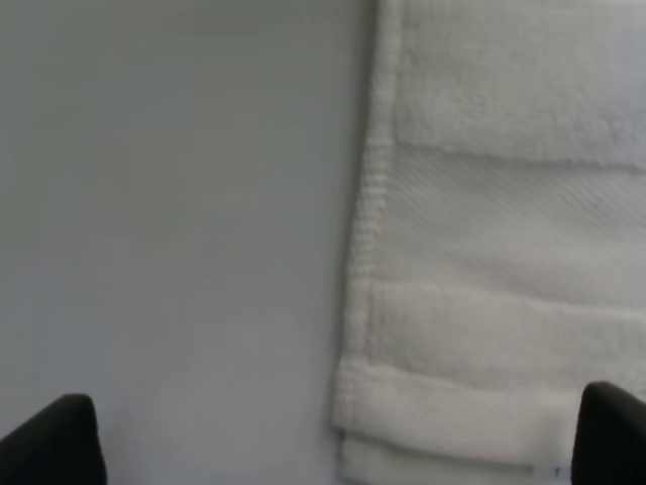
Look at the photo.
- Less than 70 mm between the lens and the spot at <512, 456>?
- no
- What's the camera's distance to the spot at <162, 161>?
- about 131 mm
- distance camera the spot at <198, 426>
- about 149 mm
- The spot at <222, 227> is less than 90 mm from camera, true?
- no
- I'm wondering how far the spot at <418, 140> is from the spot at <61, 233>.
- about 81 mm
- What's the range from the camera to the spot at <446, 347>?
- about 136 mm
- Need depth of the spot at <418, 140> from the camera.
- about 124 mm
